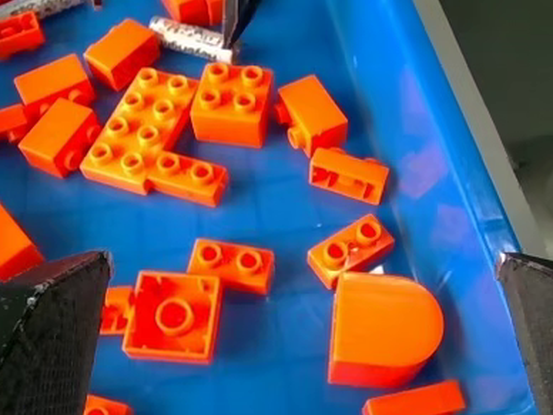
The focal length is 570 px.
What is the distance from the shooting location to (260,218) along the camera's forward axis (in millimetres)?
224

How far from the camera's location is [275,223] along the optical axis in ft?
0.73

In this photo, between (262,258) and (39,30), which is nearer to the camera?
(262,258)

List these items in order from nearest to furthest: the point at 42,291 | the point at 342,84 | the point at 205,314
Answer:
the point at 42,291 → the point at 205,314 → the point at 342,84

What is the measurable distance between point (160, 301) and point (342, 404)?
71mm

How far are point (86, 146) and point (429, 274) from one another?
0.15 metres

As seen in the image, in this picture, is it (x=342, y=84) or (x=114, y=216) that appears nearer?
(x=114, y=216)

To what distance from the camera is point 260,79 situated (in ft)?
0.78

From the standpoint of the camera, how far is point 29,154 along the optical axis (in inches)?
8.96

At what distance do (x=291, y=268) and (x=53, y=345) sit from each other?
144mm

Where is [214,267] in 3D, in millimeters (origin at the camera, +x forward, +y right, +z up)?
(202, -23, -22)

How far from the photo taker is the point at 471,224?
0.16m

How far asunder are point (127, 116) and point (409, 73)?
118 mm

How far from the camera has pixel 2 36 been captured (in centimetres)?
26.8

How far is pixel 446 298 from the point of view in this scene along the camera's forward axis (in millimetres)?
186

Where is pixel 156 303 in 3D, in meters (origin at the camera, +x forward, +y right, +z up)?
(0.194, -0.042, -0.034)

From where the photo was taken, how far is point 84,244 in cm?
21.8

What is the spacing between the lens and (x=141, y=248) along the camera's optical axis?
0.22 m

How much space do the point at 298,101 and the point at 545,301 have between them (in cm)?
16.7

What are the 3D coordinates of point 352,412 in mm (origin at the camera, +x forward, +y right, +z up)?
(184, 25, -68)

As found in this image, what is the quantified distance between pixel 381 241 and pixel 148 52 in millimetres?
141

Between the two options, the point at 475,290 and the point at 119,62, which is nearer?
the point at 475,290

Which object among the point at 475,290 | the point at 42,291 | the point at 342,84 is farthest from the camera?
the point at 342,84
